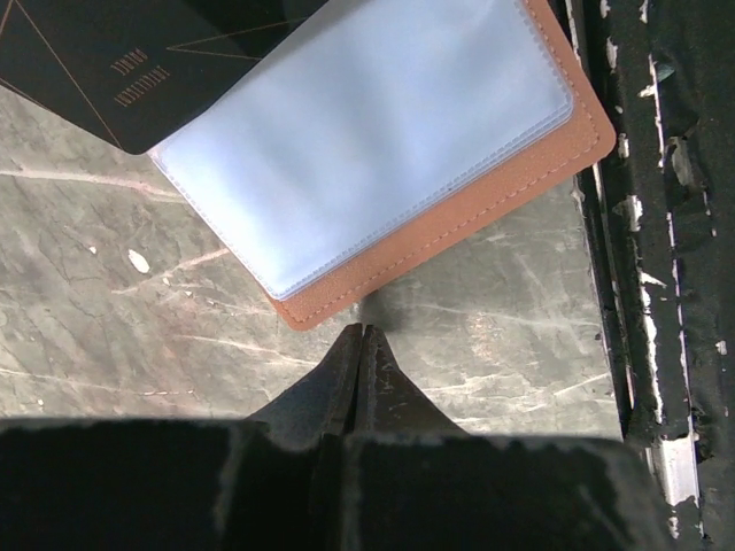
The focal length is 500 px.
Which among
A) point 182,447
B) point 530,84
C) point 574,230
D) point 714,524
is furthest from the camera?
point 714,524

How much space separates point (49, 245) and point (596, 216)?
168mm

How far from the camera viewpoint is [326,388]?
0.094 metres

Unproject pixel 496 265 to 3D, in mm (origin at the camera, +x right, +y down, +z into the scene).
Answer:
(37, -3, 142)

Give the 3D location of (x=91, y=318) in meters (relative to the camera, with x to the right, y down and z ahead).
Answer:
(-0.095, 0.015, 0.173)

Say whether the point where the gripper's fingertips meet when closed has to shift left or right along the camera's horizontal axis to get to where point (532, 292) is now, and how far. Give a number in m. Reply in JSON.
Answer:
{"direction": "right", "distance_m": 0.048}

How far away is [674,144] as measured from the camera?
12.0 cm

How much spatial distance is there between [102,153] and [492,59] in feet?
0.370

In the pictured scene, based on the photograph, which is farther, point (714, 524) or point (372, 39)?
point (714, 524)

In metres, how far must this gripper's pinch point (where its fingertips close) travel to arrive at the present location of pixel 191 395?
0.075

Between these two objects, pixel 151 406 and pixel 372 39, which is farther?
pixel 151 406

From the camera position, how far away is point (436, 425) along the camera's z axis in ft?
0.251

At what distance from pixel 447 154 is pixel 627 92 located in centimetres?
4.6

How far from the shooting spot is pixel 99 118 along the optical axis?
0.114m

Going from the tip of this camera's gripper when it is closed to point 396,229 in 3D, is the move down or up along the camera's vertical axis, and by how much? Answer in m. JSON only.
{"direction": "up", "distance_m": 0.031}

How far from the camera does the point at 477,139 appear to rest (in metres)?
0.120

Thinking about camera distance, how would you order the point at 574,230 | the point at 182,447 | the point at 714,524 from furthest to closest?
the point at 714,524 > the point at 574,230 > the point at 182,447

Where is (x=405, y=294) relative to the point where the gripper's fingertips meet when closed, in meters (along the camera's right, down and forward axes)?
(0.012, -0.013, 0.001)

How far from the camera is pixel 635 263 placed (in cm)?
13.4

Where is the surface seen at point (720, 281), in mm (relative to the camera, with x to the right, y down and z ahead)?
(97, 2, 132)

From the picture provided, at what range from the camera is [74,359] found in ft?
0.599

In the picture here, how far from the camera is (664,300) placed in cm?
13.7

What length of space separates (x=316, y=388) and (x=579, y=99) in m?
0.089

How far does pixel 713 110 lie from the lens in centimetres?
11.6

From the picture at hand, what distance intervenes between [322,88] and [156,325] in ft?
0.327

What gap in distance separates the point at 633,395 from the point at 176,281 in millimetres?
150

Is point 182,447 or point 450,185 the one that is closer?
point 182,447
